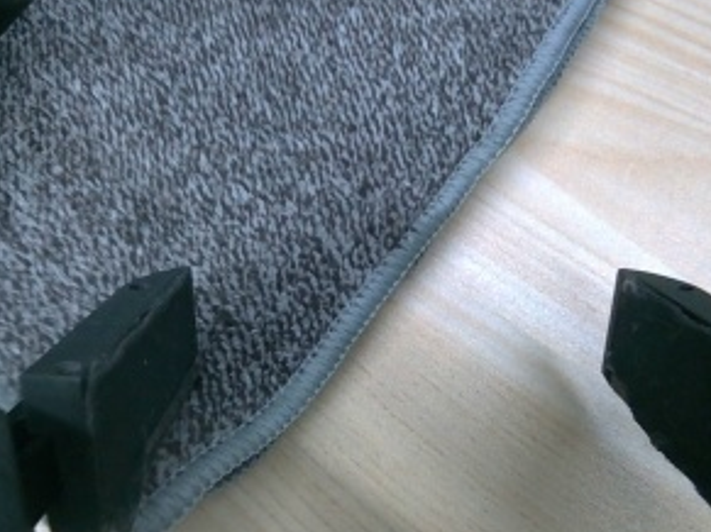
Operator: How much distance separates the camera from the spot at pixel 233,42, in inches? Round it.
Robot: 5 in from the camera.
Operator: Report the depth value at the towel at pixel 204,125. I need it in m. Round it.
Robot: Estimated at 0.11 m.
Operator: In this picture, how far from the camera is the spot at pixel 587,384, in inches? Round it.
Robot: Depth: 4 in.
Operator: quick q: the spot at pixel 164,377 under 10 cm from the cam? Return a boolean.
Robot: True
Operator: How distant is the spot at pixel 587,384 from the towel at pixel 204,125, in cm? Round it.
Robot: My estimate is 10 cm.
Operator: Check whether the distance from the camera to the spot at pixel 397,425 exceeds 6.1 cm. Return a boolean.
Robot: True
